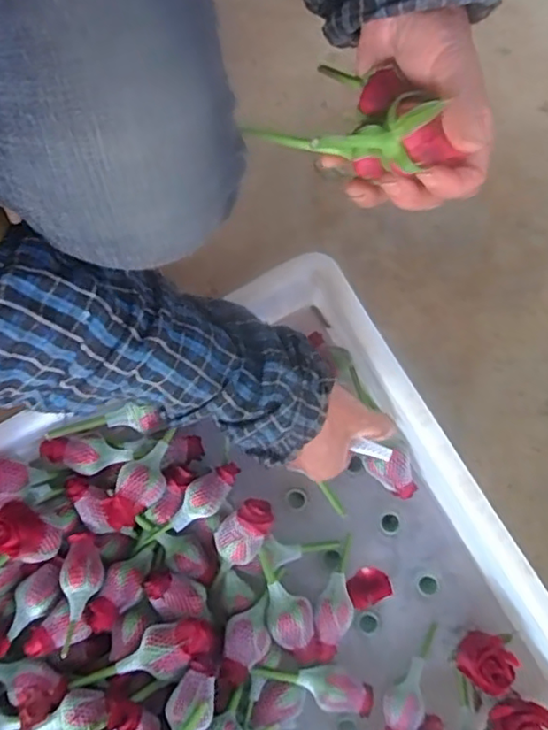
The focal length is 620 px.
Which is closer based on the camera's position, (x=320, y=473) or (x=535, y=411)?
(x=320, y=473)

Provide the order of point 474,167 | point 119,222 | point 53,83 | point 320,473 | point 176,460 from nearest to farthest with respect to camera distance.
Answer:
1. point 53,83
2. point 119,222
3. point 474,167
4. point 320,473
5. point 176,460

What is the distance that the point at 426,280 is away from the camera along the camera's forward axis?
0.650 meters

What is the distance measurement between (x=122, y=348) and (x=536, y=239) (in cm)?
51.0

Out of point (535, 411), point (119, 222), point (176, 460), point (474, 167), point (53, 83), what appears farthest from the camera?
point (535, 411)

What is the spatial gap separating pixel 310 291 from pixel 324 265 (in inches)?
2.11

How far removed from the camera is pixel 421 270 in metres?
0.647

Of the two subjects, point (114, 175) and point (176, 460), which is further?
point (176, 460)

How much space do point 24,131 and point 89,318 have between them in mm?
103

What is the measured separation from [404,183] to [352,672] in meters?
0.375

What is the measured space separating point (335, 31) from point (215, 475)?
320 millimetres

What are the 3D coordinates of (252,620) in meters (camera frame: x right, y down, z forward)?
(-0.016, 0.193, 0.470)

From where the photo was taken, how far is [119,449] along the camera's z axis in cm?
49.6

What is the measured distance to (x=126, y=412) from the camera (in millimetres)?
493

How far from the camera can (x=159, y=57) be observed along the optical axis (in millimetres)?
229

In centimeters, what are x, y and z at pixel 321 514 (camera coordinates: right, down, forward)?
(4.0, 12.5, 52.0)

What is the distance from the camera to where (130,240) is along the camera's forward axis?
256mm

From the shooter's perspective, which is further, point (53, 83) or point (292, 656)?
point (292, 656)

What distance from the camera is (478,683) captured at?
0.451 meters

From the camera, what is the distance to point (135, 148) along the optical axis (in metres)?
0.229

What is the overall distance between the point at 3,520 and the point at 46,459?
2.51 inches

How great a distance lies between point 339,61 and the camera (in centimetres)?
70.1

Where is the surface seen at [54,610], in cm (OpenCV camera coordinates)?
(-16.3, 18.3, 46.4)
